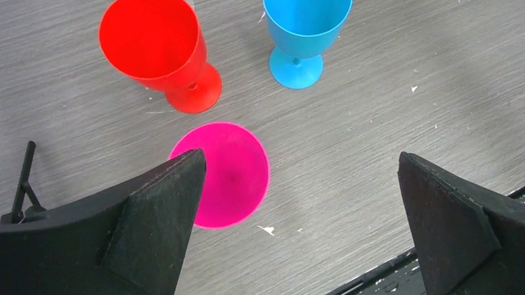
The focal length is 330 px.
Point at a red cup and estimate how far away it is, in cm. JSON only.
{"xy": [152, 40], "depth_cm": 34.1}
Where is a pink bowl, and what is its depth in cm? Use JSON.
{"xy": [231, 139], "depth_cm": 30.4}
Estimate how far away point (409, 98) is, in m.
0.47
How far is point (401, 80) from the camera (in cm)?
47.9
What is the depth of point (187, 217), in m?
0.13
